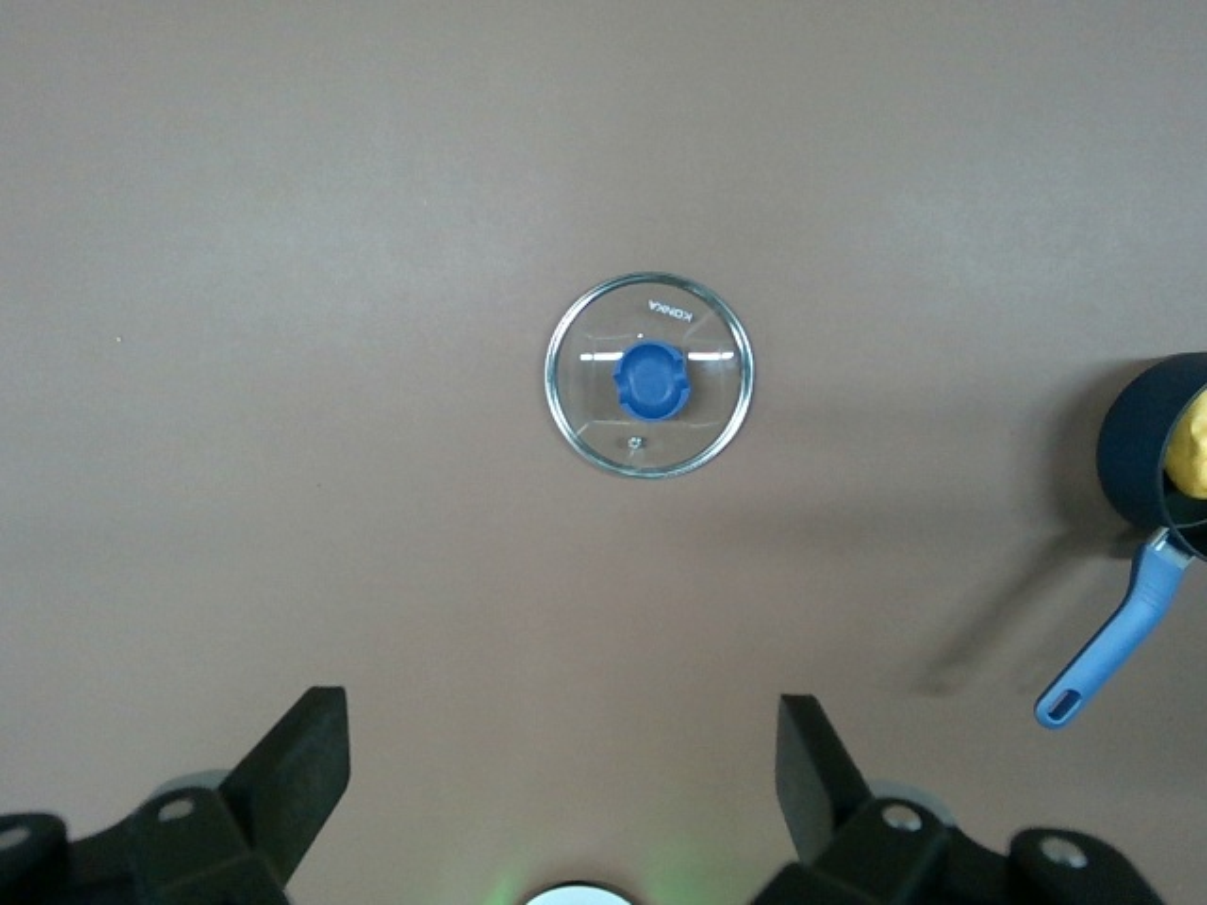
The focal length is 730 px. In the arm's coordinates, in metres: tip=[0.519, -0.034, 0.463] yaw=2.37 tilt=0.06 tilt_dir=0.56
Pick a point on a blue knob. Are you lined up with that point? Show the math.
Blue knob: pixel (651, 368)
Where the gripper would land: (606, 452)
Error right in the picture ≈ 0.038 m
Error up in the picture ≈ 0.072 m
Picture right, in the arm's axes = (cos(yaw), sin(yaw)) = (cos(2.37), sin(2.37)) = (-0.717, 0.697)
Picture up, in the arm's axes = (-sin(yaw), cos(yaw)) = (-0.697, -0.717)
Move = error right · picture right + error up · picture up = 0.038 · (-0.717, 0.697) + 0.072 · (-0.697, -0.717) = (-0.077, -0.025) m
Goal = tip + move = (0.519, -0.034) + (-0.077, -0.025) = (0.442, -0.059) m
Length of the move = √((-0.077)² + (-0.025)²) = 0.081 m
Lined up (within 0.02 m)? 0.081 ≥ 0.02, so no
